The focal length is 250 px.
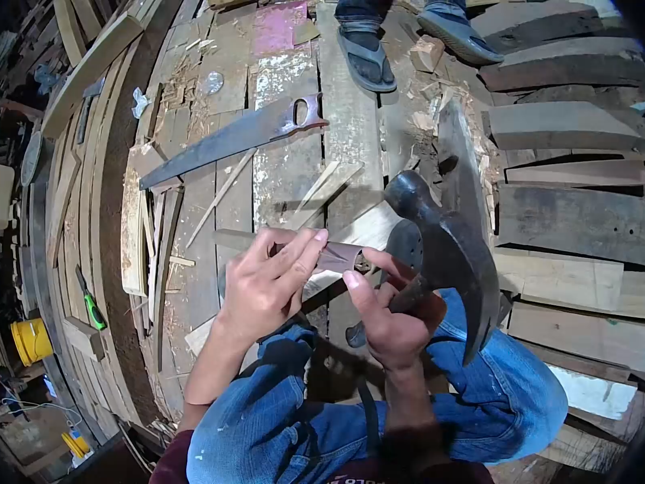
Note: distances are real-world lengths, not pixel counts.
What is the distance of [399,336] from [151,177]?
0.73 meters

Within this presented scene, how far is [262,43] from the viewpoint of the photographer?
1.889ft

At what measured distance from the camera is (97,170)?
0.50 m

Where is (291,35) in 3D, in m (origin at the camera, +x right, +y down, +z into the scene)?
(-0.088, -0.642, 0.567)

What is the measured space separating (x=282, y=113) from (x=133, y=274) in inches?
24.85

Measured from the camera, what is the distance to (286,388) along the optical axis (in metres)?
0.29

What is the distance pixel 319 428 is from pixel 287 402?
91 millimetres

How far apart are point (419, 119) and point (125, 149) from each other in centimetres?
89.3

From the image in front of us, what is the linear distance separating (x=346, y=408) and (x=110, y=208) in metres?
0.84

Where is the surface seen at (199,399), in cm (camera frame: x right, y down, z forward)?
(-17.3, 22.7, 27.0)

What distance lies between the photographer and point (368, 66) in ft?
1.68

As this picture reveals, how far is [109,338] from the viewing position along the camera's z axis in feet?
1.71

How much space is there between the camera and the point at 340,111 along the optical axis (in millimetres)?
570

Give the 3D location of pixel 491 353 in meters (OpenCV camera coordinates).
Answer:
(0.257, 0.167, 0.282)

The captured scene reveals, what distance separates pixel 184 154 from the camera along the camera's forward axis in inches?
22.71

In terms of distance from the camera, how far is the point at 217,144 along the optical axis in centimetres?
58.0

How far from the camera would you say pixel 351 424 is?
343 mm
